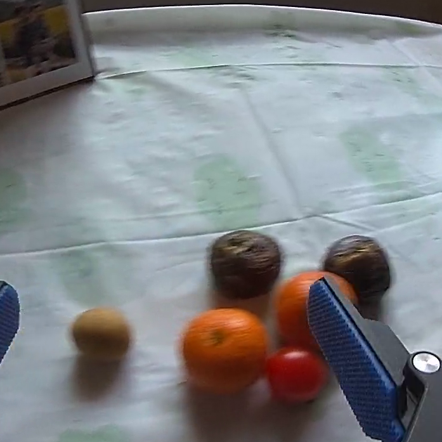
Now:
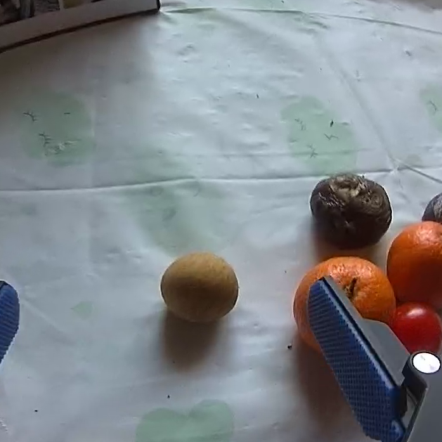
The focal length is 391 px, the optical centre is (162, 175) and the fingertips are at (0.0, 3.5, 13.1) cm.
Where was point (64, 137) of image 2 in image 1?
[5, 207]
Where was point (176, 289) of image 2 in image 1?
[80, 337]
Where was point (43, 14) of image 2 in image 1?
out of view
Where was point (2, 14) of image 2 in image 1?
out of view
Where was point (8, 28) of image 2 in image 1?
out of view
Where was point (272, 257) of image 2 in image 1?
[171, 307]
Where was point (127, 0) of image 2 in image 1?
[65, 71]
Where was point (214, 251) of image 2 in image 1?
[118, 305]
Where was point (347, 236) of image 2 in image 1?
[237, 287]
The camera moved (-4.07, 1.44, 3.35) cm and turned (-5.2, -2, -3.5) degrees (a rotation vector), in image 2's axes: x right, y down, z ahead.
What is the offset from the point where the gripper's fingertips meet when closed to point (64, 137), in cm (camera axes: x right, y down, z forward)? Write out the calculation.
Same point in image 1: (5, 207)
Lens distortion: too large to triangulate
Depth ≈ 21.2 cm
Right of the camera ≈ -5.5 cm
Down from the camera ≈ -2.1 cm
From the fingertips = (right, down, depth) - fingertips = (-5.5, -2.1, 21.2) - (0.0, 3.5, 13.1) = (-5.5, -5.6, 8.1) cm
Is that point where the fingertips would close? no
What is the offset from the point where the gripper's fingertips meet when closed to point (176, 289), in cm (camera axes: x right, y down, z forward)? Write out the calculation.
Same point in image 1: (80, 337)
Lens distortion: too large to triangulate
Depth ≈ 13.5 cm
Right of the camera = (x - centre x) · depth / focal length = (176 - 162) · 13.5 / 391 = 0.5 cm
Down from the camera = (y - centre y) · depth / focal length = (289 - 175) · 13.5 / 391 = 3.9 cm
From the fingertips = (right, down, depth) - fingertips = (0.5, 3.9, 13.5) - (0.0, 3.5, 13.1) = (0.5, 0.4, 0.4) cm
Is that point where the fingertips would close? yes
